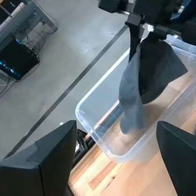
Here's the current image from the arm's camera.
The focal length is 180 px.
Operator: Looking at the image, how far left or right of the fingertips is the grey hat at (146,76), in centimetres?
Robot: right 6.5 centimetres
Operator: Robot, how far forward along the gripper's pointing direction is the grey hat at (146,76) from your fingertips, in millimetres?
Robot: 207 millimetres
